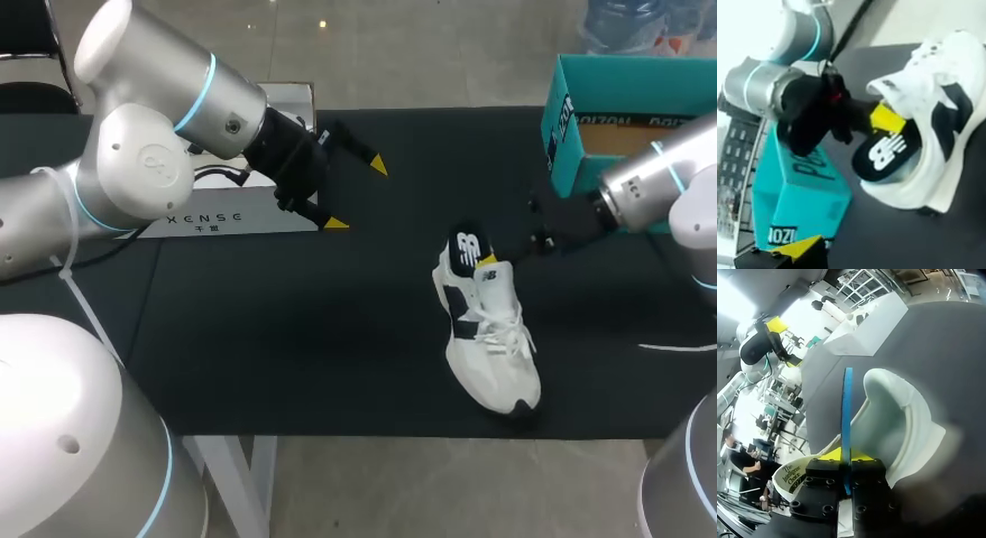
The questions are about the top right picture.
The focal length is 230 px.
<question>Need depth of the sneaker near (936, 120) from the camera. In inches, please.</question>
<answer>about 9.9 inches</answer>
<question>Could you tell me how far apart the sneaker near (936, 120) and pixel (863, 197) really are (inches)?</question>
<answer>about 10.7 inches</answer>
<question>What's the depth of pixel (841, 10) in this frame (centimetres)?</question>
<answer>about 293.3 centimetres</answer>
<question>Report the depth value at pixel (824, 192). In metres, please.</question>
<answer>about 0.459 metres</answer>
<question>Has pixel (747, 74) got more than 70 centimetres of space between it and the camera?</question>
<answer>no</answer>
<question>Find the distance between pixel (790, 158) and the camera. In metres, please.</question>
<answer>about 0.529 metres</answer>
